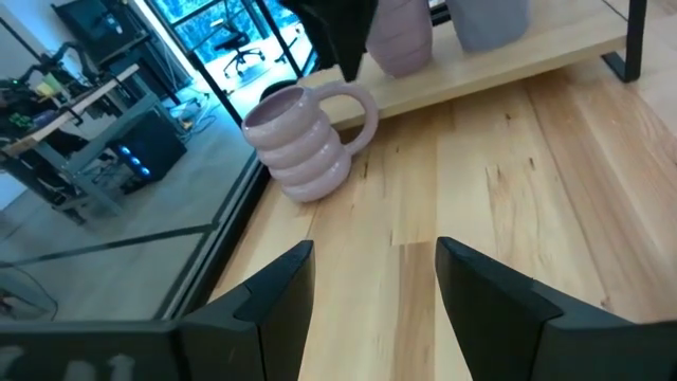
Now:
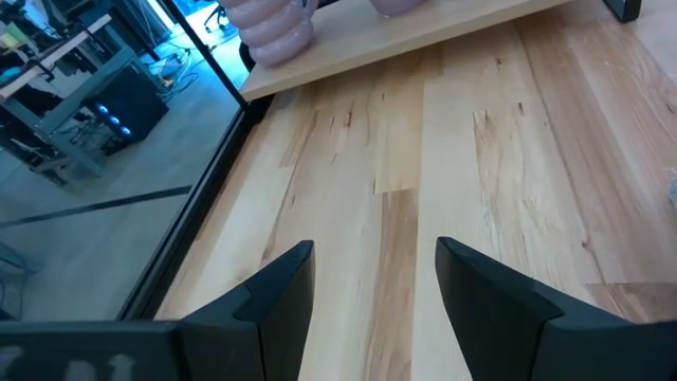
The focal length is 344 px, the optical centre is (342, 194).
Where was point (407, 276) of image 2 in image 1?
[427, 332]
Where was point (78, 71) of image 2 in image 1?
[105, 115]
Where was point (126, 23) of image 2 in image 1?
[152, 71]
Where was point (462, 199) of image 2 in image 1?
hidden
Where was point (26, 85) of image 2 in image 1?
[57, 129]
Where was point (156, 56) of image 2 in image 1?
[177, 100]
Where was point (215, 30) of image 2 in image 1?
[233, 76]
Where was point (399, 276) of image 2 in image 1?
[418, 332]
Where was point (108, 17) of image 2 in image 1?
[136, 66]
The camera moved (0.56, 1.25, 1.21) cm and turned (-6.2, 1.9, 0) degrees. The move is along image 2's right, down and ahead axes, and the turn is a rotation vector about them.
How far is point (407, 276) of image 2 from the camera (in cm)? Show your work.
Match in image 1: (427, 332)
Lens distortion: small
Corrected for the turn = (427, 332) rotated by (6.2, -1.9, 0) degrees = (412, 290)
Disparity in y = 290 - 276 = 14 px
Pixels from centre = 290 - 194 = 96 px
Depth = (focal length * move down - pixels from centre * move ahead) / disparity = (344 * 1.25 - 96 * 1.21) / 14 = (430 - 116.16) / 14 = 313.84 / 14 = 22.4 cm
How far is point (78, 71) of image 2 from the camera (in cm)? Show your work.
Match in image 1: (105, 115)
Lens distortion: small
Corrected for the turn = (105, 115) rotated by (6.2, -1.9, 0) degrees = (80, 72)
Disparity in x = 80 - 78 = 2 px, too small to triangulate
Depth by eye ~ 301.0 cm
